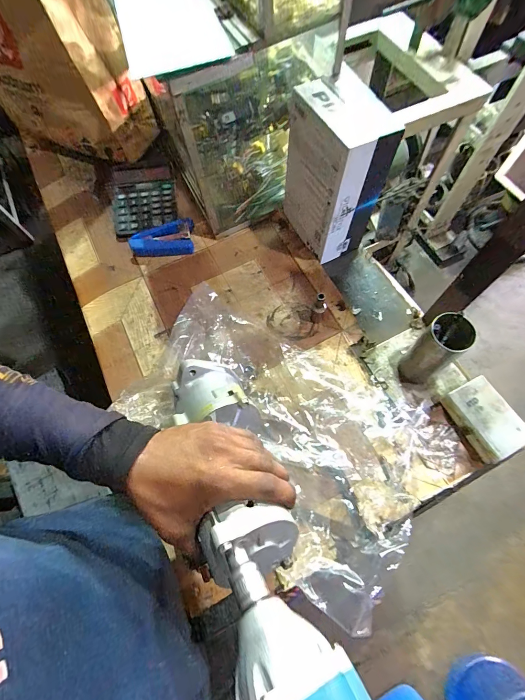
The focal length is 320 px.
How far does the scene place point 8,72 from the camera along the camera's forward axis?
591 millimetres

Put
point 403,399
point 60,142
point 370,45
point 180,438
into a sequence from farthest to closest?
1. point 370,45
2. point 60,142
3. point 403,399
4. point 180,438

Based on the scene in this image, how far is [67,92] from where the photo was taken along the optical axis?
580mm

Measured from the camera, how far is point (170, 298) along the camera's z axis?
56.6cm

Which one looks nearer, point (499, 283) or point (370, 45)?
point (370, 45)

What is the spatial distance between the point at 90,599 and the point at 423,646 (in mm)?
1285

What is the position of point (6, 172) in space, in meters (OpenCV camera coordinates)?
(-1.390, -0.963, 1.747)

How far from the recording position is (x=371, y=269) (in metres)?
0.564

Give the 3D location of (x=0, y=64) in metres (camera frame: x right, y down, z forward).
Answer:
(-0.474, -0.516, 0.581)

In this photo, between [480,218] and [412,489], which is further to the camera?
[480,218]

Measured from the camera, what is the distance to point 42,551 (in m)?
0.246

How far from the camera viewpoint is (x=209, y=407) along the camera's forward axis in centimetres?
34.7

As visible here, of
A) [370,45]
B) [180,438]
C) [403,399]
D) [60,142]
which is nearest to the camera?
[180,438]

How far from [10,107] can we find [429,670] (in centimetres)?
196.2

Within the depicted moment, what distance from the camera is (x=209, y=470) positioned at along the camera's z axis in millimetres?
260

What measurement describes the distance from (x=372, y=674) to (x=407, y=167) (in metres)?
1.761

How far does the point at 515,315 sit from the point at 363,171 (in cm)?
149.9

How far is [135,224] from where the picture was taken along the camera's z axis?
2.018ft

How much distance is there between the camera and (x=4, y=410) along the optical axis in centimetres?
26.6

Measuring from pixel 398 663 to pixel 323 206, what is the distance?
1.359 metres

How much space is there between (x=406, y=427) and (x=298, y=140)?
42.6 cm

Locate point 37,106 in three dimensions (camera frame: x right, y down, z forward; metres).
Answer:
(-0.445, -0.482, 0.636)

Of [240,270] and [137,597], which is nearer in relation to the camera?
[137,597]
